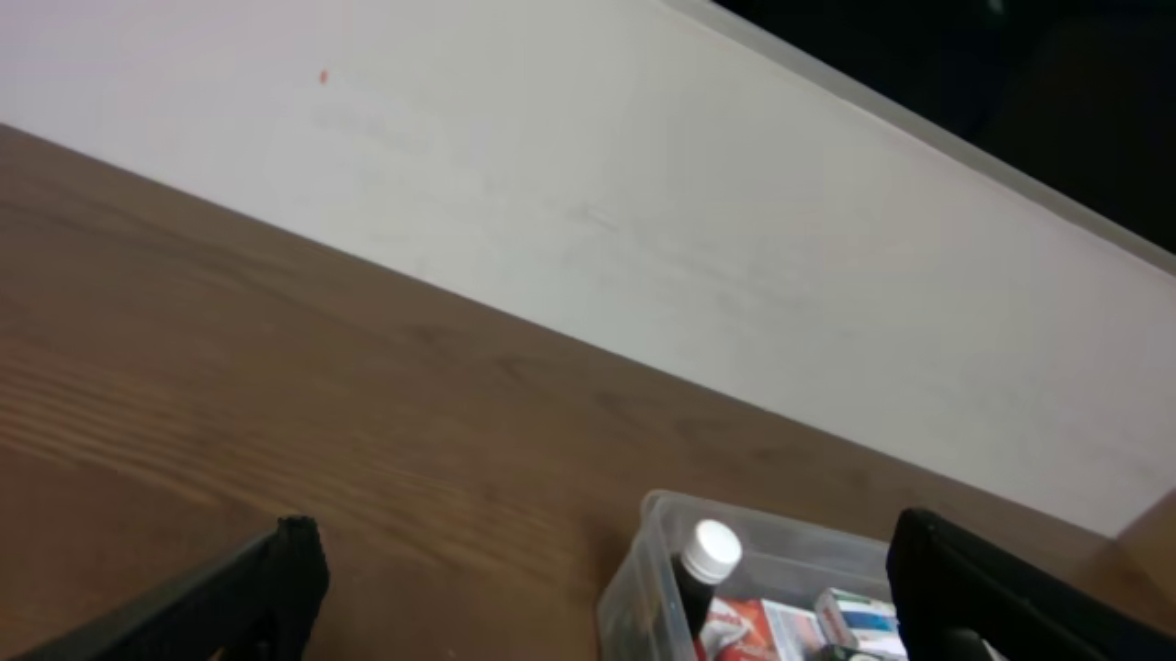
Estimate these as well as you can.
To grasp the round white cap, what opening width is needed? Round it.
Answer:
approx. 3 cm
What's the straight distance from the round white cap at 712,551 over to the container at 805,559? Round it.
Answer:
approx. 14 cm
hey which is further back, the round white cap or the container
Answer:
the container
